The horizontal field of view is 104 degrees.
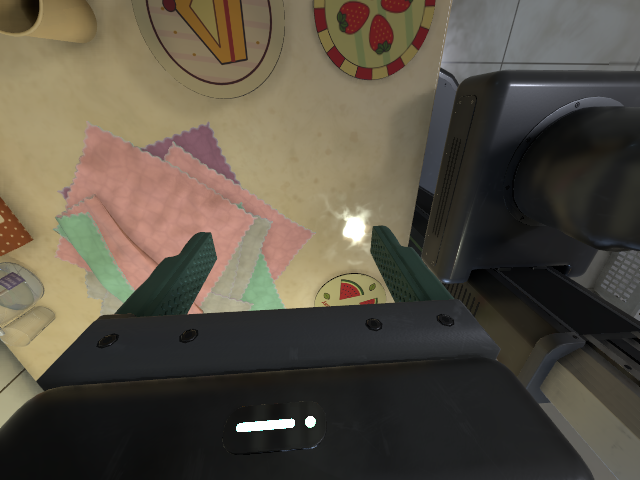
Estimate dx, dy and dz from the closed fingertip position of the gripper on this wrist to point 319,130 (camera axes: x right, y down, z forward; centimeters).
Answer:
(1.6, -17.0, 22.3)

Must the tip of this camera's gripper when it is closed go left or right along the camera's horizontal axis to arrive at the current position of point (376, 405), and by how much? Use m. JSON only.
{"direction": "right", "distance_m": 0.028}

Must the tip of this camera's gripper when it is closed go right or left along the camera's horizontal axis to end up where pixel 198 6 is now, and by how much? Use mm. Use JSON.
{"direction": "left", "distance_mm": 112}

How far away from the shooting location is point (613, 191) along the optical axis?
0.24m

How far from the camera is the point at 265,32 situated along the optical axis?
10.99 inches

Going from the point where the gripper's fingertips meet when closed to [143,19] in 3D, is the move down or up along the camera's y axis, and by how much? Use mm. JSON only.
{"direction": "up", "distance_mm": 236}

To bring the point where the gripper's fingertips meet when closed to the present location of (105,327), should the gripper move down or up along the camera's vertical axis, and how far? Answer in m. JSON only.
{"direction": "down", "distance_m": 0.023}

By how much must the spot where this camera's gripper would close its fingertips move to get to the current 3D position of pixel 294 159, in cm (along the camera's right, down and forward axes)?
(-2.4, -13.1, 24.0)

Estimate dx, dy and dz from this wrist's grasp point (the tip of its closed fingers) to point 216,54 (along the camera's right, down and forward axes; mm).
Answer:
(-101, -212, 122)

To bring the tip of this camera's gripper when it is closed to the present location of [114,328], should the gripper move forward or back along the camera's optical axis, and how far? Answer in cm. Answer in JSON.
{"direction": "back", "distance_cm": 9.3}

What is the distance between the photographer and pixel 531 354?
0.982 ft

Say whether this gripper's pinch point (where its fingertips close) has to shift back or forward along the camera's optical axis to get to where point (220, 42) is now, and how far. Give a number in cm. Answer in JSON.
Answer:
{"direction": "forward", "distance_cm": 11.7}

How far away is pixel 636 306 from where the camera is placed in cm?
136.7

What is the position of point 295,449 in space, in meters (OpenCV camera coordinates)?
(-0.004, 0.037, 0.044)

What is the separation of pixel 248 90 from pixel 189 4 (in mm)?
93

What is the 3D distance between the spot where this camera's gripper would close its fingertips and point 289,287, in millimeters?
371

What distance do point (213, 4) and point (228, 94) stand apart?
0.08 metres

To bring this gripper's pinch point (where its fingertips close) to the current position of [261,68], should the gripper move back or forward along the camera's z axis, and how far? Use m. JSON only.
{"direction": "forward", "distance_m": 0.131}

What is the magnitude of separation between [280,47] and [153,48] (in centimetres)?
14.0

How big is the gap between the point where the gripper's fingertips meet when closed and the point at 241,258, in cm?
33.0
